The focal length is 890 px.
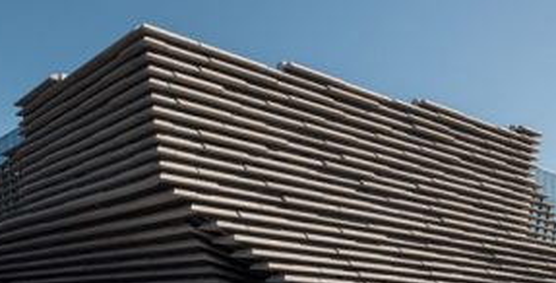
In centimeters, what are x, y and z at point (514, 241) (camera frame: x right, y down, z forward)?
(1075, 455, 4210)

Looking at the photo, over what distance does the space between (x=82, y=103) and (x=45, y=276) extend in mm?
9583

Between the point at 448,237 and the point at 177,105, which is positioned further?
the point at 448,237

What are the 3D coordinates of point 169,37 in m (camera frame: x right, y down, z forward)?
(-3.52, -3.36, 28.48)

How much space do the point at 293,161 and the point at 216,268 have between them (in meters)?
4.65

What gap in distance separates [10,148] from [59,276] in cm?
680

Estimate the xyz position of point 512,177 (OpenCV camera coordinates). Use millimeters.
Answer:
(11096, 1689, 43677)

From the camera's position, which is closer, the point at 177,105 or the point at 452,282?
the point at 177,105

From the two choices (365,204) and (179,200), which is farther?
(365,204)

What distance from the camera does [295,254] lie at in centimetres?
3019

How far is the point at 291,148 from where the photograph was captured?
31.6 metres

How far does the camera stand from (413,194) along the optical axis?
37.0 metres

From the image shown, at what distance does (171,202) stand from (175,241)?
2422mm

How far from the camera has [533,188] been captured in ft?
148

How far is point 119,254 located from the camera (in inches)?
1304

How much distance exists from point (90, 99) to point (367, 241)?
1156cm

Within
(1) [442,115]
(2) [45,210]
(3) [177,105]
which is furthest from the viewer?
(1) [442,115]

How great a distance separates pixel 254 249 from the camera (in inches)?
1135

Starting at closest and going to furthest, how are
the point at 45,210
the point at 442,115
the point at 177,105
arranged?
the point at 177,105
the point at 45,210
the point at 442,115

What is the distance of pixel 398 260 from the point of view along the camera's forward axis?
115 feet

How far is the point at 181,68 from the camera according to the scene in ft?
94.0

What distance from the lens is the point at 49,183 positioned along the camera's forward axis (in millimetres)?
33960

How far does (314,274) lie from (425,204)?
8.64 metres
